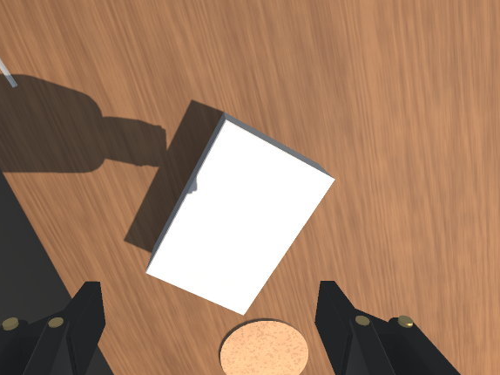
The coaster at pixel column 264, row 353 — how much sideways and how much up or down to line up? Roughly is fine. 5 centimetres right, 19 centimetres down
If you want to line up with the box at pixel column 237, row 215, is it a left or a right move? Right
sideways move needed to align with pixel column 375, row 140? Roughly is fine. 14 centimetres right
Find the offset of pixel column 146, row 117 from the fingertip point, expressed in the gripper frame. Roughly is fine. 5 centimetres left, 6 centimetres up, 17 centimetres forward
